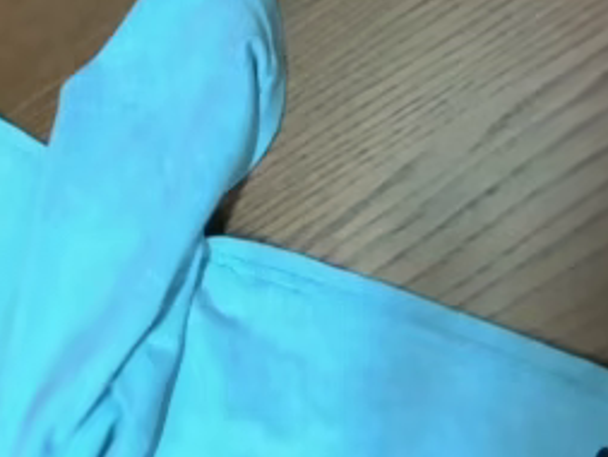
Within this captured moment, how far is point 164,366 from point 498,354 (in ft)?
0.458

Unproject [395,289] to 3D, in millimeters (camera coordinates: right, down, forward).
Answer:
(36, 25, 325)

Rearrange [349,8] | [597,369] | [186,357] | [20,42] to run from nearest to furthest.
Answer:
[597,369] → [349,8] → [186,357] → [20,42]

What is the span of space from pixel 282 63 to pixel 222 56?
0.085 feet

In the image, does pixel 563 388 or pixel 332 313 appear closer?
pixel 563 388

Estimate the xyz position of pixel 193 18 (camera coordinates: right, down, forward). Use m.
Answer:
(-0.049, -0.092, 0.337)

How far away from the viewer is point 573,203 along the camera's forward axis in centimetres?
30.7

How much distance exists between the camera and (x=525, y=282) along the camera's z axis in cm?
31.2

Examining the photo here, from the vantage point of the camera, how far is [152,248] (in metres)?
0.331

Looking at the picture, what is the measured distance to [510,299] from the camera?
1.029 feet

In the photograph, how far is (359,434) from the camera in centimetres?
33.1

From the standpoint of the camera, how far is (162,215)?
1.085 ft

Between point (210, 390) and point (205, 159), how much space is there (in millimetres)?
103

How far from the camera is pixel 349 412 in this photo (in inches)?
13.06

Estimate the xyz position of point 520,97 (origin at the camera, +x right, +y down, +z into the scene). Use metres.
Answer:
(0.083, -0.051, 0.311)

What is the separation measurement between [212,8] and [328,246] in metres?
0.114

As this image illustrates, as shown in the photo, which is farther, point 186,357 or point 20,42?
point 20,42

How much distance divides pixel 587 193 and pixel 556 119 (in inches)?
1.20

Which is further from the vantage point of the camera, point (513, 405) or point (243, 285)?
point (243, 285)

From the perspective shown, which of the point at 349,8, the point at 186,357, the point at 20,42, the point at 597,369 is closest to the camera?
the point at 597,369

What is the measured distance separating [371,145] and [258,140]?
4.8 cm

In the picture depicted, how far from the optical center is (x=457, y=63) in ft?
1.039

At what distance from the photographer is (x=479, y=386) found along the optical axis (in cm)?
31.7
